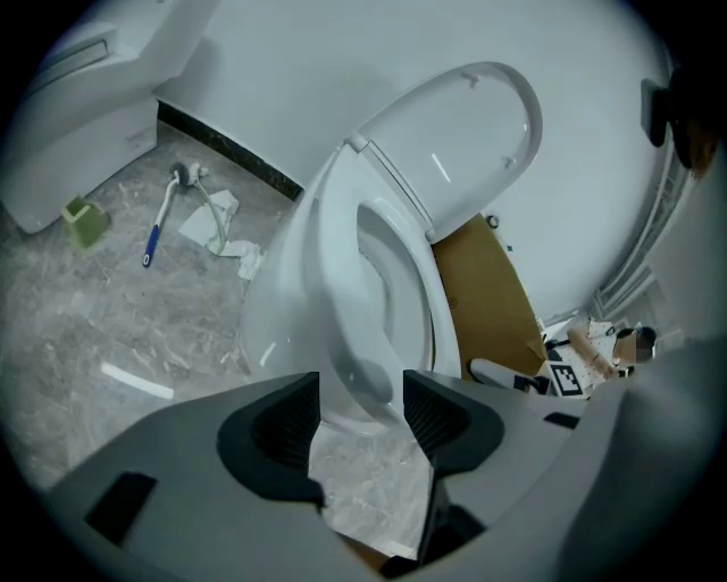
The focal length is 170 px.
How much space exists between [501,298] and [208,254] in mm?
833

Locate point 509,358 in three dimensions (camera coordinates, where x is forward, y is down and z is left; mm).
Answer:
(294, 152, -323)

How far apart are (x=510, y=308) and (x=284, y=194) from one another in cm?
99.1

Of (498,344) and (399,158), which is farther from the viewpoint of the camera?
(399,158)

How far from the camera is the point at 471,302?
0.401 metres

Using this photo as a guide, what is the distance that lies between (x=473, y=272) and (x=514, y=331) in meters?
0.189

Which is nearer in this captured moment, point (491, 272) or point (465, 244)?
point (491, 272)

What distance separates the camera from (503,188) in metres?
0.379

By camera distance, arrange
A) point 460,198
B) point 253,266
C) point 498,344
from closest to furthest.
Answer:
point 498,344
point 460,198
point 253,266

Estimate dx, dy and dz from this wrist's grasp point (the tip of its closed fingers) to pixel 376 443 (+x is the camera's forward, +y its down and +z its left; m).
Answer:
(0.500, 0.635, -0.055)

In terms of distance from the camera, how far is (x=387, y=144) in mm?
347

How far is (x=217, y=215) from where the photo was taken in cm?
46.3

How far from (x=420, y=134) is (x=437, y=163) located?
0.090 metres

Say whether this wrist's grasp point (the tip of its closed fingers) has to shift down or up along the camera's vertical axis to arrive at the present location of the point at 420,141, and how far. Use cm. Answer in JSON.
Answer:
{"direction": "up", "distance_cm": 42.6}

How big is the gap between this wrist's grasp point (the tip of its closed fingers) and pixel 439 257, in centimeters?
49.3

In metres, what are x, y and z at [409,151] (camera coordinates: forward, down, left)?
(0.360, -0.352, -0.120)

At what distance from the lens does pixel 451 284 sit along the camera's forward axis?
457mm

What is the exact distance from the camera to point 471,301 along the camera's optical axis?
0.402m

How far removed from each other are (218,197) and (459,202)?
0.838 meters

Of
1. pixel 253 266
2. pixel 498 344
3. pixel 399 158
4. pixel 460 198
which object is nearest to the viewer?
pixel 498 344

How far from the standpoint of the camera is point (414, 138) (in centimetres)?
33.4

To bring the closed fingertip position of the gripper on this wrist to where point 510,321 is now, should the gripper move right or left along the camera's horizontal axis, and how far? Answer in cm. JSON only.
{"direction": "right", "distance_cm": 33.4}

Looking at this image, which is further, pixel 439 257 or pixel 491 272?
pixel 439 257

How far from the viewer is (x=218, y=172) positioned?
0.504 meters

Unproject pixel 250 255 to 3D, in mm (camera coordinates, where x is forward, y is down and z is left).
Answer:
(532, -120, 391)

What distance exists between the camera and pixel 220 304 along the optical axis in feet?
1.375

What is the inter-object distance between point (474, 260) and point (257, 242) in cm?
72.8
